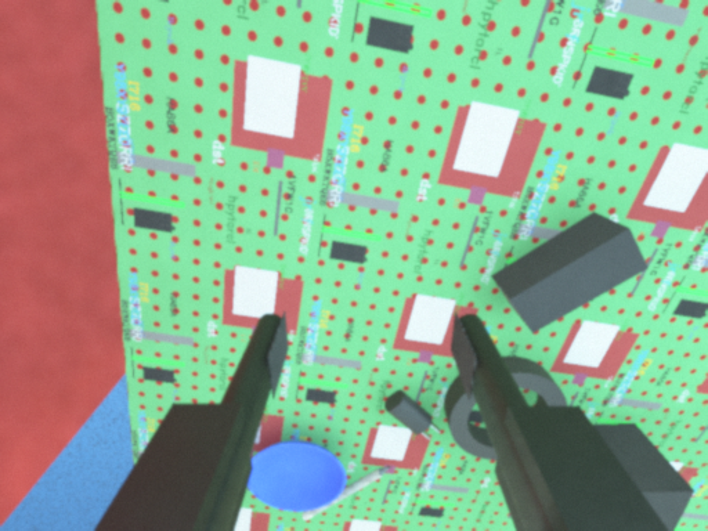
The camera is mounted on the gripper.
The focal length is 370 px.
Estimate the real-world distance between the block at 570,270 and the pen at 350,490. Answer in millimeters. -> 325
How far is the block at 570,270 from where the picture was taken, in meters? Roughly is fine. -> 0.27
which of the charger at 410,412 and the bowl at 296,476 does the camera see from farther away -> bowl
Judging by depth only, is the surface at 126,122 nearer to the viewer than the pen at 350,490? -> Yes
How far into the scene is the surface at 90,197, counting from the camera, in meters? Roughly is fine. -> 0.62
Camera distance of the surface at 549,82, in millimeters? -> 254
